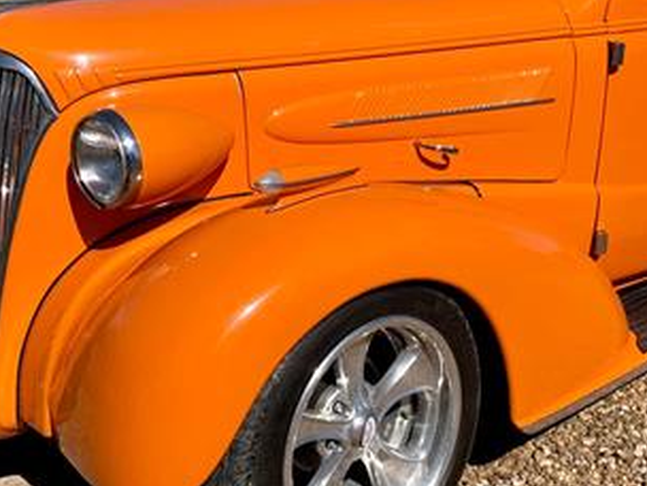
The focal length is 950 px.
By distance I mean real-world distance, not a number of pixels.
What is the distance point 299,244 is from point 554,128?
1153 millimetres

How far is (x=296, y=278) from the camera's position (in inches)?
90.0

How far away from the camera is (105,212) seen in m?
2.62

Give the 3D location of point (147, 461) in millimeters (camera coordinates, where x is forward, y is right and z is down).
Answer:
(2260, -391, 487)

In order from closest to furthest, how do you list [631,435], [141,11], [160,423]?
[160,423]
[141,11]
[631,435]

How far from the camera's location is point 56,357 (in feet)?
8.28

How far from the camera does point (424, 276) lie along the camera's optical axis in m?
2.48

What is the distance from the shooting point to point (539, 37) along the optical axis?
2.98 meters

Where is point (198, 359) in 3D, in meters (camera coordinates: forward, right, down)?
(2.22, -0.28, 0.26)

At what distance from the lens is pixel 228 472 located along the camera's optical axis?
238cm

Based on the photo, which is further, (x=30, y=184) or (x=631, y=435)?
(x=631, y=435)

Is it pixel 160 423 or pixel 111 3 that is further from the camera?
pixel 111 3

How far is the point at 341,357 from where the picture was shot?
8.31 feet

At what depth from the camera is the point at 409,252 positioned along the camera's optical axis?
2446mm

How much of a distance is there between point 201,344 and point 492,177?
1211 mm

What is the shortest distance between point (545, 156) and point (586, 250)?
42 cm

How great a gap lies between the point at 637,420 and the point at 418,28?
64.2 inches

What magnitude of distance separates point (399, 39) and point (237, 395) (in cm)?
117

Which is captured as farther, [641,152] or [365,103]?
[641,152]

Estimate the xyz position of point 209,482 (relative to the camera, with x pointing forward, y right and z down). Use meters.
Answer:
(2.43, -0.27, 0.58)

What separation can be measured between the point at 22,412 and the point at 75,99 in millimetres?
831

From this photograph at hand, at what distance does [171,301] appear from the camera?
7.54ft

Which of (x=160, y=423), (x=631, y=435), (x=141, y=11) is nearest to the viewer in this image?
(x=160, y=423)
